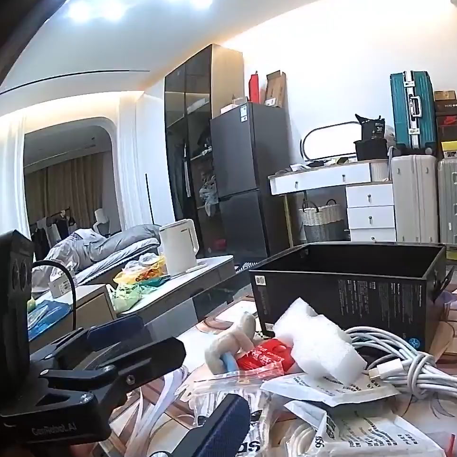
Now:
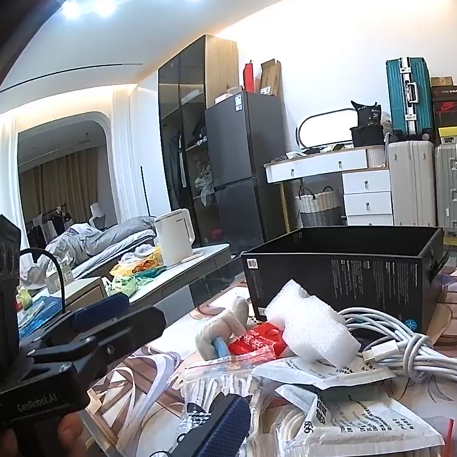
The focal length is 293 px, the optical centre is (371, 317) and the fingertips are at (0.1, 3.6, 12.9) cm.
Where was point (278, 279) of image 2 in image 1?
[285, 297]
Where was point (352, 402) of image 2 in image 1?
[358, 418]
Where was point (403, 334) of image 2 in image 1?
[407, 353]
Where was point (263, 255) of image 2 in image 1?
[271, 273]
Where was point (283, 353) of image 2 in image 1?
[291, 369]
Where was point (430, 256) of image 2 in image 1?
[433, 277]
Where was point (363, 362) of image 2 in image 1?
[368, 379]
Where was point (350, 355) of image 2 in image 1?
[356, 372]
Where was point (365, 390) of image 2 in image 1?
[371, 407]
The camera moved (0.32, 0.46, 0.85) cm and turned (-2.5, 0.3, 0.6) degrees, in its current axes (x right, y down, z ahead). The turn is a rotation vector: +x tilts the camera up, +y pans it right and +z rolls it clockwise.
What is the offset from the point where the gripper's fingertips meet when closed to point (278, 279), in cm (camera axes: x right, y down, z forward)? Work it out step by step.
Same point in image 1: (285, 297)
Lens distortion: small
With the camera's turn undone = (285, 297) rotated by (2.5, -0.3, -0.6) degrees = (283, 285)
Shift in y = 285 - 279 = 6 px, too small to triangulate
Estimated depth ≈ 26.0 cm
Right of the camera ≈ -8.6 cm
Down from the camera ≈ -3.5 cm
From the fingertips = (right, down, depth) - fingertips = (-8.6, -3.5, 26.0) - (0.1, 3.6, 12.9) = (-8.7, -7.1, 13.1) cm
Would the fingertips close on that exact spot? no
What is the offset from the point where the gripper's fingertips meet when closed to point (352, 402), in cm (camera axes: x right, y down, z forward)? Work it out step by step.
Same point in image 1: (358, 418)
Lens distortion: small
With the camera's turn undone = (358, 418) rotated by (2.5, -0.3, -0.6) degrees = (358, 404)
Shift in x = 358 - 352 = 6 px, too small to triangulate
Estimated depth ≈ 16.0 cm
Right of the camera ≈ -1.1 cm
Down from the camera ≈ 4.8 cm
From the fingertips = (right, down, depth) - fingertips = (-1.1, 4.8, 16.0) - (0.1, 3.6, 12.9) = (-1.2, 1.2, 3.1) cm
Would the fingertips close on that exact spot? no
